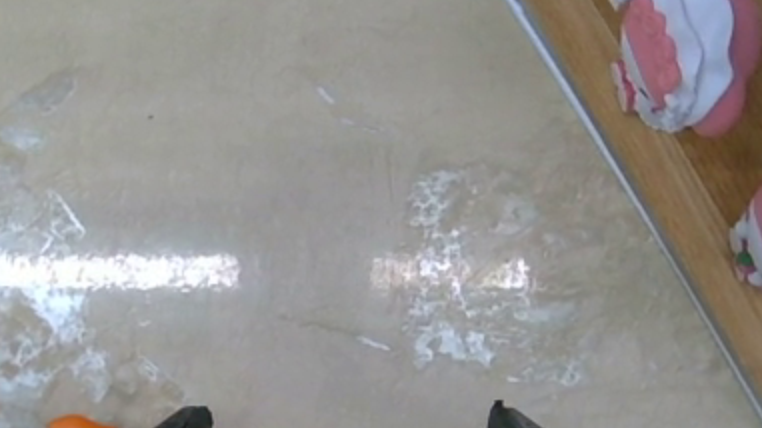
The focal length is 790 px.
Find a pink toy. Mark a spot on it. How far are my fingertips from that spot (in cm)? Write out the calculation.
Where the fingertips would meet: pixel (346, 425), depth ≈ 14.9 cm
Pink toy: pixel (691, 43), depth ≈ 22.2 cm
Forward = object depth - fingertip depth = 22.2 - 14.9 = 7.3 cm
Right of the fingertips ≈ 9.7 cm
Down from the fingertips ≈ -9.9 cm
Distance = √(forward² + right² + down²) = √(7.3² + 9.7² + (-9.9)²) = 15.7 cm
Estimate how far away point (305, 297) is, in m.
0.306
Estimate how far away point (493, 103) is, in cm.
29.9
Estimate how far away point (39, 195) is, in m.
0.323
